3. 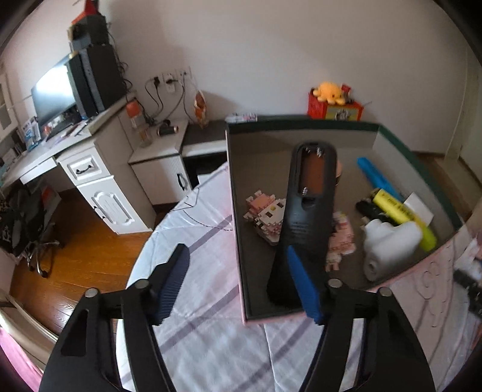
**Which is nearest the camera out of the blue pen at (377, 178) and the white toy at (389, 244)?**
The white toy

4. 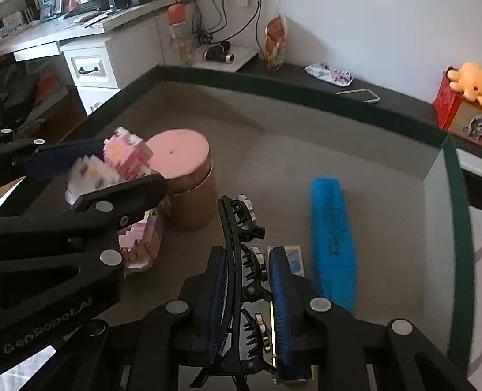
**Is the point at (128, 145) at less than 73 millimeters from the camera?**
No

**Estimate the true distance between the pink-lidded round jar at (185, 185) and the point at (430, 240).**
166 millimeters

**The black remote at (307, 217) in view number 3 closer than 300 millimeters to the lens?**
Yes

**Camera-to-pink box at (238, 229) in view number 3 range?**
129 millimeters

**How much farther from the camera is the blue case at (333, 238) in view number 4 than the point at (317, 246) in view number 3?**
22 millimeters

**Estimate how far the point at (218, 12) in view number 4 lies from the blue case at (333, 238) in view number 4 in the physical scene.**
1176 millimeters

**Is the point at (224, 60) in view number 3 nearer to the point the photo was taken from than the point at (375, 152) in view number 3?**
No

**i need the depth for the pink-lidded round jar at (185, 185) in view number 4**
151 millimeters

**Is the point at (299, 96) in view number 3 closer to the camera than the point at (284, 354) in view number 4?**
No

